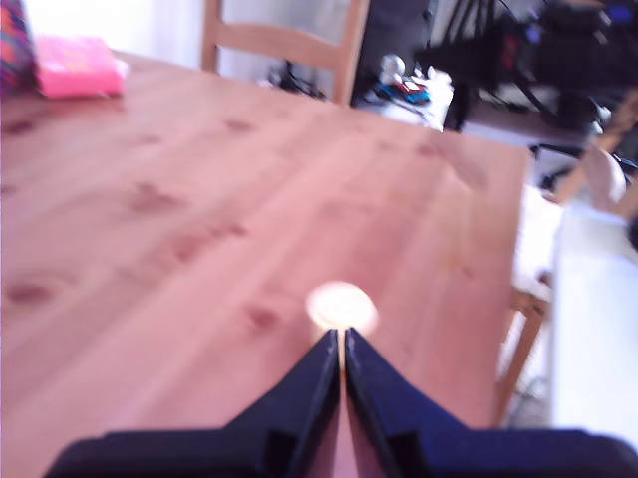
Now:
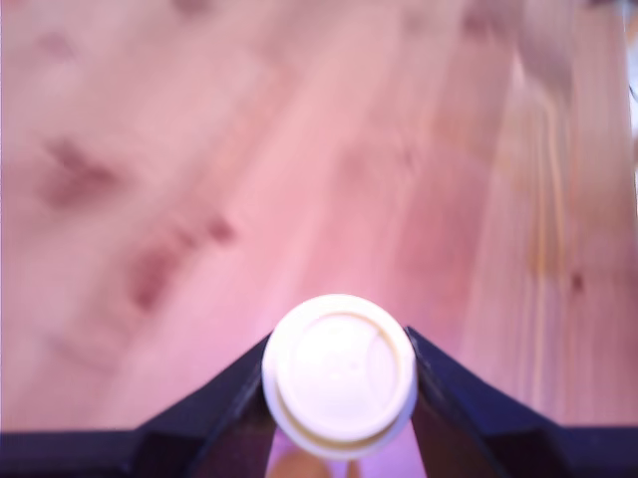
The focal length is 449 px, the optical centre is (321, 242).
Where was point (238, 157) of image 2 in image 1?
[254, 198]
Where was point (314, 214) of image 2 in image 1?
[299, 228]
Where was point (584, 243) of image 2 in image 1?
[480, 258]
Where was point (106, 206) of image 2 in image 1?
[166, 212]
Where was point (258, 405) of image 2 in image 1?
on the gripper
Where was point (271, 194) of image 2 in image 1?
[272, 216]
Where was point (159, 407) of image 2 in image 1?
[183, 304]
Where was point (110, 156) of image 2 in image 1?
[173, 191]
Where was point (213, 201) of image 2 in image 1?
[235, 216]
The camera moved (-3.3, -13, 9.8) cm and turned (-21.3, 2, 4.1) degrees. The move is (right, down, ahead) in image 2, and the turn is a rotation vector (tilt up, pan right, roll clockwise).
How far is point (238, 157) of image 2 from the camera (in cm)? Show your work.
Same point in image 1: (254, 198)
Lens distortion: small
With the camera's turn undone = (254, 198) rotated by (21.3, -2, -4.1) degrees = (219, 20)
Shift in y = 20 - 157 = -137 px
Pixels from centre = 20 - 242 = -222 px
Depth = (focal length · move down - pixels from centre · move ahead) / shift = (449 · (-13) - (-222) · 9.8) / (-137) = (-5837 - (-2175.6)) / (-137) = -3661.4 / (-137) = 26.7 cm
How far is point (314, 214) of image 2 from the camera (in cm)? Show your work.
Same point in image 1: (299, 228)
Lens distortion: small
With the camera's turn undone = (299, 228) rotated by (21.3, -2, -4.1) degrees = (273, 53)
Shift in y = 53 - 214 = -161 px
Pixels from centre = 53 - 242 = -189 px
Depth = (focal length · move down - pixels from centre · move ahead) / shift = (449 · (-13) - (-189) · 9.8) / (-161) = (-5837 - (-1852.2)) / (-161) = -3984.8 / (-161) = 24.8 cm
